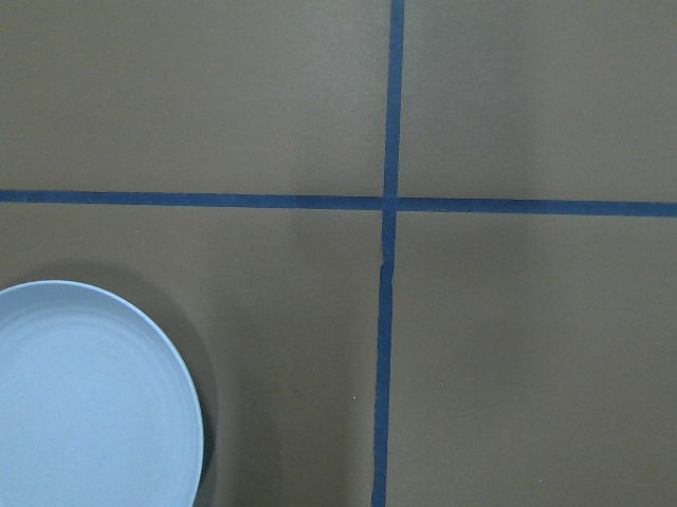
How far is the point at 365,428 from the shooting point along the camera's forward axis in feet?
1.163

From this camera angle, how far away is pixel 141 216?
382 mm

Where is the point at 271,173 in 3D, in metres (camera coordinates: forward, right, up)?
(0.373, -0.052, 0.060)

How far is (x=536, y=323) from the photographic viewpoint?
0.346 metres

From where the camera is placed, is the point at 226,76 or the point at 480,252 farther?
the point at 226,76

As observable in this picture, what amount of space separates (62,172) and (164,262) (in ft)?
0.370

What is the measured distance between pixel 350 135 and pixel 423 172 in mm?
62

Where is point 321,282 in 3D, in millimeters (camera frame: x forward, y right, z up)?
(364, -14, -23)

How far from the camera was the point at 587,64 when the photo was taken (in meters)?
0.353

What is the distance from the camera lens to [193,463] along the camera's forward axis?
35.1cm

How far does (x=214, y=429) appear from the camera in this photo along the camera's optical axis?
366 millimetres

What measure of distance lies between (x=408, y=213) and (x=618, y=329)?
0.545 feet

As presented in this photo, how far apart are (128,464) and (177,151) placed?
0.241 m

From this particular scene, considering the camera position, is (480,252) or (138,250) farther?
(138,250)

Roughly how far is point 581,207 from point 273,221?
0.223 metres

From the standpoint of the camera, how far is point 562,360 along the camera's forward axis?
343 millimetres

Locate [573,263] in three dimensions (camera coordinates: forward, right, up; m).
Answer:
(0.346, 0.166, -0.008)

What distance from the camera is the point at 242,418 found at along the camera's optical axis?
0.365m

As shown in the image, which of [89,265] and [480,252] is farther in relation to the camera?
[89,265]

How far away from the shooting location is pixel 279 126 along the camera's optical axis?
37.4 centimetres

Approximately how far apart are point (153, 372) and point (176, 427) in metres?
0.044
